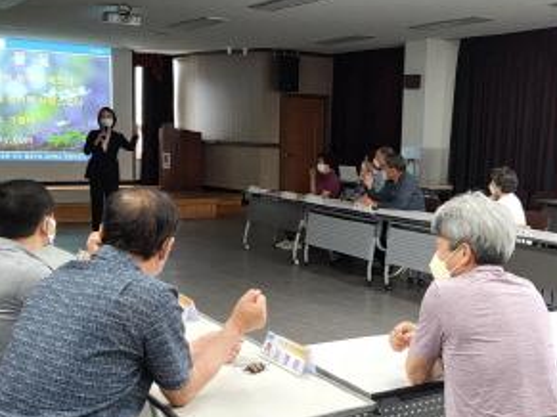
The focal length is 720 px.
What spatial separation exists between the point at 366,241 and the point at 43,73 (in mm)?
6855

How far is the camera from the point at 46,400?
153 cm

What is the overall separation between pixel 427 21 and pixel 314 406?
727 cm

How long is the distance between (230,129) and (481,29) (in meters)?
5.48

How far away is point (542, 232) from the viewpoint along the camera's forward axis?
5.30 metres

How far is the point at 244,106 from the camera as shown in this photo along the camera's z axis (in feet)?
41.2

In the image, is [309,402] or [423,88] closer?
[309,402]

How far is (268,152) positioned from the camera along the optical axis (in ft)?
40.6

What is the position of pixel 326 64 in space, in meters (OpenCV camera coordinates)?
(0.87, -2.55, 12.64)

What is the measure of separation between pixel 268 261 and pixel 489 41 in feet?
14.7

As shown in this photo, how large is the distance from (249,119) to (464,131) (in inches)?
160

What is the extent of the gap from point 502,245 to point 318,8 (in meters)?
6.26

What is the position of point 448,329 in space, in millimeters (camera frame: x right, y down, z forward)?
(427, 304, 1748)

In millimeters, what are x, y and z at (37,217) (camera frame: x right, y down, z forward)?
(-701, 26, 2196)

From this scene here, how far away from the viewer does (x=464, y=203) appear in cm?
191

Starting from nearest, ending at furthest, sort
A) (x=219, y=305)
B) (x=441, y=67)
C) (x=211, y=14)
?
(x=219, y=305) < (x=211, y=14) < (x=441, y=67)

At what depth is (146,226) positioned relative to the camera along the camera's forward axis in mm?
1680

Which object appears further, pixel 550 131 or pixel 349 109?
pixel 349 109

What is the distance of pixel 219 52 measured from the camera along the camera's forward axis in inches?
509

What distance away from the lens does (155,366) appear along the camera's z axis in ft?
5.24

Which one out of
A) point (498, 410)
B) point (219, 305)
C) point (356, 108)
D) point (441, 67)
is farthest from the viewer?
point (356, 108)

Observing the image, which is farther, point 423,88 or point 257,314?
point 423,88

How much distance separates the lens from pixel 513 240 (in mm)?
1867
